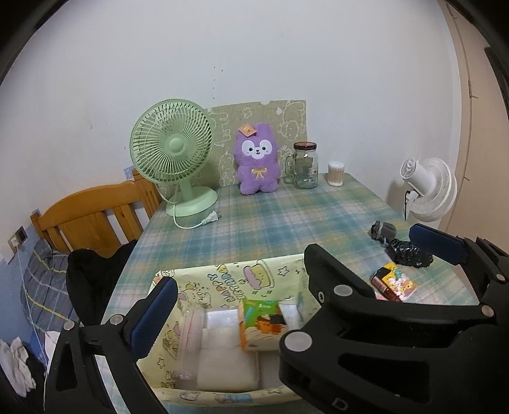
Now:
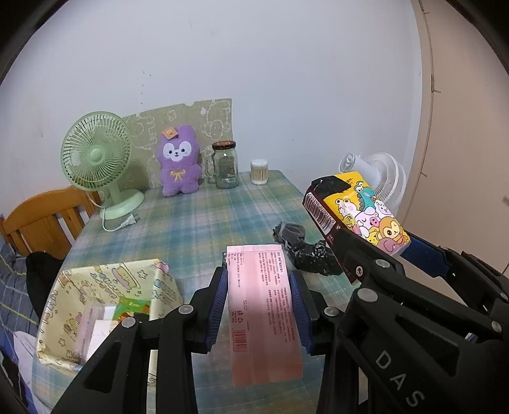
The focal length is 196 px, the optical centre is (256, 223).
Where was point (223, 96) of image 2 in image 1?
[297, 97]
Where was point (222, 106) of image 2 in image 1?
[297, 108]
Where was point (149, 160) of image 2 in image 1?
[221, 157]
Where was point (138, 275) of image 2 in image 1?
[277, 273]
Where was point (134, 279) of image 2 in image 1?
[270, 277]
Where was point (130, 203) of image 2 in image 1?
[204, 200]
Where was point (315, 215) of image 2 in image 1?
moved
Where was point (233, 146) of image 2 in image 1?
[314, 147]
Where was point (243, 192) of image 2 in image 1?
[325, 192]
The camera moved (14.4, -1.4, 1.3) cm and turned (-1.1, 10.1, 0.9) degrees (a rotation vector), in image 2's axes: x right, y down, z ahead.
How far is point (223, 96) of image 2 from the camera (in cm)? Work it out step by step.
In image 1: (297, 97)
Lens distortion: too large to triangulate
Estimated depth: about 54.1 cm
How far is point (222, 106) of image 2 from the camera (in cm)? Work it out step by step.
In image 1: (297, 108)
Lens distortion: too large to triangulate
Estimated depth: about 56.2 cm
